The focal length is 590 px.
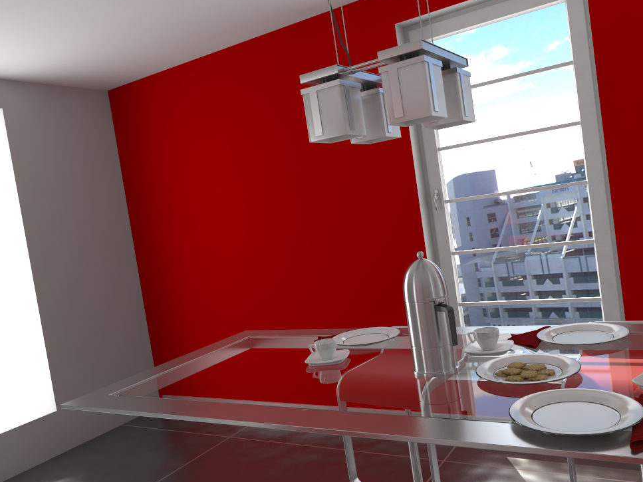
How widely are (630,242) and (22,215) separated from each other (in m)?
3.73

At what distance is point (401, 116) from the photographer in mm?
1236

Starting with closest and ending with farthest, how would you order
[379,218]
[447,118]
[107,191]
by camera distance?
[447,118]
[379,218]
[107,191]

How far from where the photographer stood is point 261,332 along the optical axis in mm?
2184

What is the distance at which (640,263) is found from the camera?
289cm

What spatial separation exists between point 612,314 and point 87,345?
11.5ft

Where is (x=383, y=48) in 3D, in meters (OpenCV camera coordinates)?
(0.36, -1.12, 3.45)

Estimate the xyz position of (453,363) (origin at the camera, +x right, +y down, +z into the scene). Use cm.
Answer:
(31, 28, 137)

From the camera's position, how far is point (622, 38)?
281 cm

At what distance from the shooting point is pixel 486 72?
3.28 metres

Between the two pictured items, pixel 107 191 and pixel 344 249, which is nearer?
pixel 344 249

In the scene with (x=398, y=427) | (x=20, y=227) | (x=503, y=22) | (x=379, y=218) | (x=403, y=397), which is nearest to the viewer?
(x=398, y=427)

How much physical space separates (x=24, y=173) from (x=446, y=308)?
12.0 feet

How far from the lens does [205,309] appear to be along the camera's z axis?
4451 millimetres

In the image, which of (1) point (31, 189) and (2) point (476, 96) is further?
(1) point (31, 189)

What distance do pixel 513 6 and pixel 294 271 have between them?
2.05 meters

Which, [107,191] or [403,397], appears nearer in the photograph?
[403,397]

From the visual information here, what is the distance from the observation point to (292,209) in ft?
12.9

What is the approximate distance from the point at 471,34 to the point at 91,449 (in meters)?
3.65

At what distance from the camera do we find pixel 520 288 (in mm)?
3329

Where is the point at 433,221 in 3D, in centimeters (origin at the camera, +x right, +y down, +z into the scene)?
(68, -12, 355)

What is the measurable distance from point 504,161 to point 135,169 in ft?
9.32

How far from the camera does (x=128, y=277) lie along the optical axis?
4.71 m
